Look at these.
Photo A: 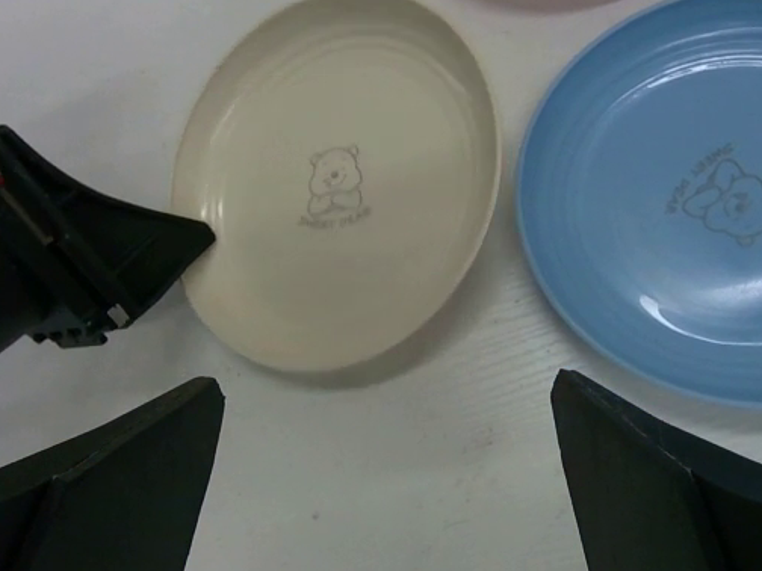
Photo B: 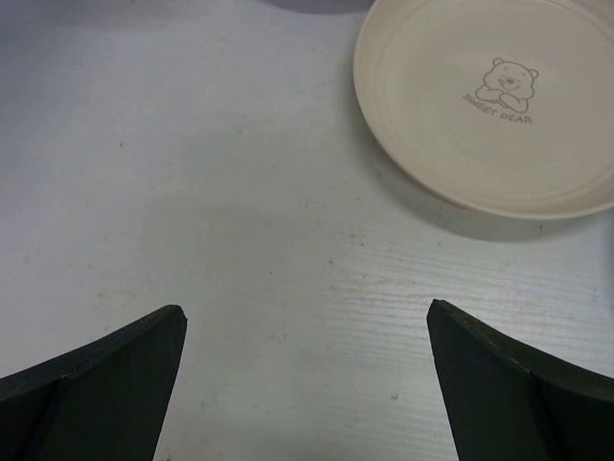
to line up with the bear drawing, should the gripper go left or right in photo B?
right
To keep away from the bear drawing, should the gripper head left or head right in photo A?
left
